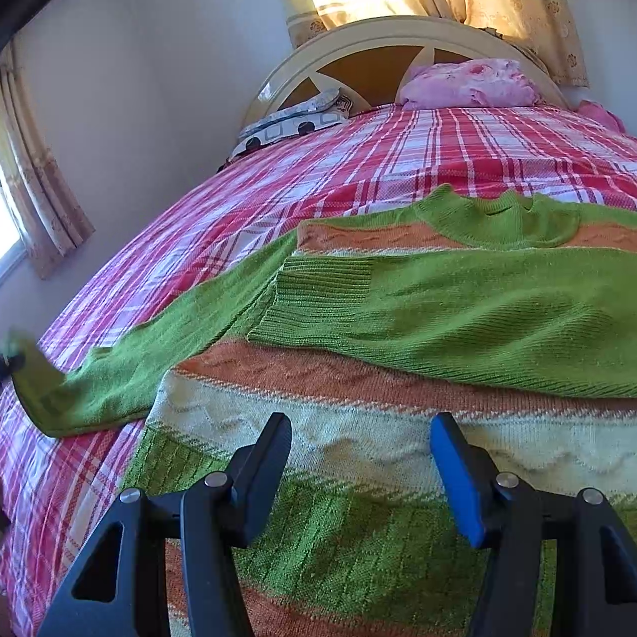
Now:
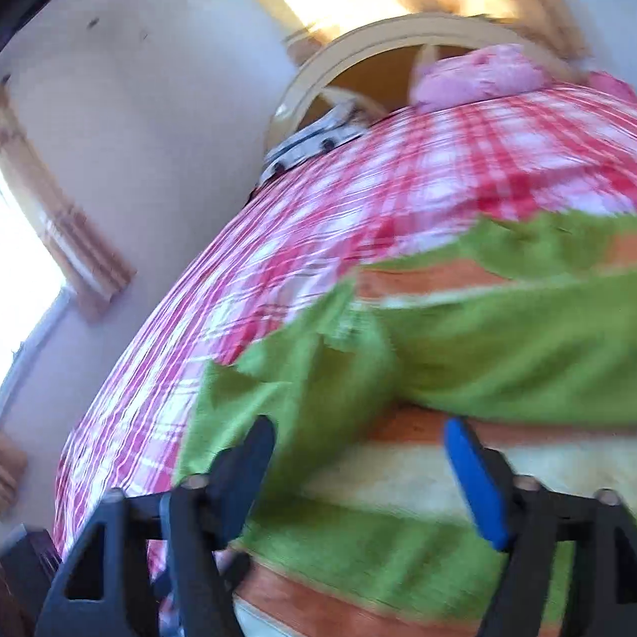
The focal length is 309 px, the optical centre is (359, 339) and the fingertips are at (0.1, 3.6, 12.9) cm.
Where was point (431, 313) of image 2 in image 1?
[374, 266]
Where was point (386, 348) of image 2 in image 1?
[320, 295]
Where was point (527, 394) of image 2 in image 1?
[478, 353]
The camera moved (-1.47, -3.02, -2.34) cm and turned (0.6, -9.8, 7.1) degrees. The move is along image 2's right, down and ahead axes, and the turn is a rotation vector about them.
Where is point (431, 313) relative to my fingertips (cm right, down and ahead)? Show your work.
Match in image 1: (374, 266)
Lens distortion: small
Corrected for the turn = (374, 266) rotated by (-0.6, 9.8, -7.1) degrees = (418, 263)
Shift in y = 263 - 313 = -50 px
Pixels from centre = 263 - 339 = -76 px
Depth = (focal length * move down - pixels from centre * move ahead) / shift = (309 * (-3.02) - (-76) * (-2.34)) / (-50) = (-933.18 - 177.84) / (-50) = -1111.02 / (-50) = 22.2 cm
Right of the camera = (x - centre x) * depth / focal length = (431 - 359) * 22.2 / 309 = 5.2 cm
Down from the camera = (y - centre y) * depth / focal length = (313 - 339) * 22.2 / 309 = -1.9 cm
Offset = (right, down, depth) - fingertips = (5.2, -1.9, 22.2) - (0.1, 3.6, 12.9) = (5.1, -5.5, 9.3) cm
Would closing now pinch that exact spot? no
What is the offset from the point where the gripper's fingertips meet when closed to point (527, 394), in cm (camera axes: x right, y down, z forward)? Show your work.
Match in image 1: (478, 353)
Lens distortion: too large to triangulate
Depth by eye ~ 13.6 cm
Right of the camera ~ 8.4 cm
Down from the camera ~ 2.7 cm
Offset = (right, down, depth) - fingertips = (8.4, 2.7, 13.6) - (0.1, 3.6, 12.9) = (8.3, -0.9, 0.7) cm
Would closing now pinch that exact spot? no
